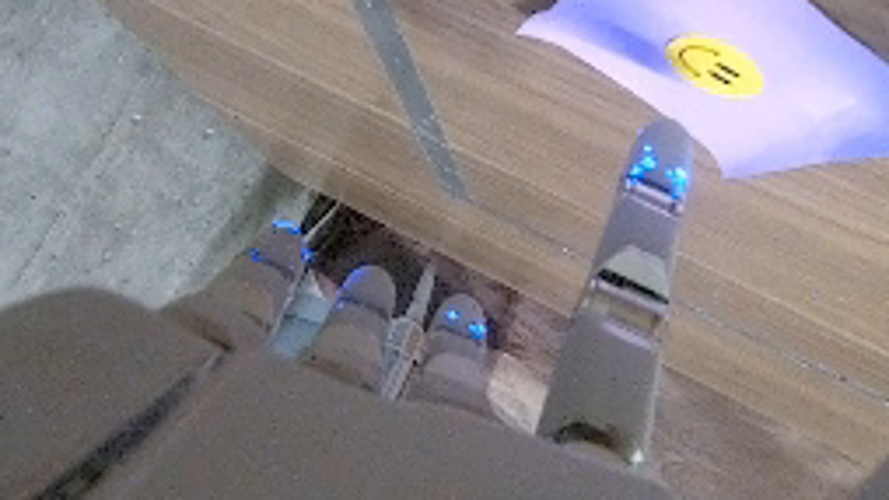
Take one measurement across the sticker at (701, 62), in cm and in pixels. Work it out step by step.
Physical size ≈ 2.4 cm
Edges: (665, 50), (761, 82)
Apparent size = √((761 − 665)² + (82 − 50)²) = 101 px
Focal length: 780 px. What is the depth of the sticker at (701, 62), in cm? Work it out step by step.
Distance from the camera = focal length × physical size / apparent size = 780 × 2.4 / 101 = 18.5 cm
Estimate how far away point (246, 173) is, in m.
0.71
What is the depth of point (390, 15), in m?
0.26
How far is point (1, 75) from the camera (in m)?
0.42
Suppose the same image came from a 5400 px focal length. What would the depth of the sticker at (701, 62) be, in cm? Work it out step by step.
Distance from the camera = focal length × physical size / apparent size = 5400 × 2.4 / 101 = 128.3 cm
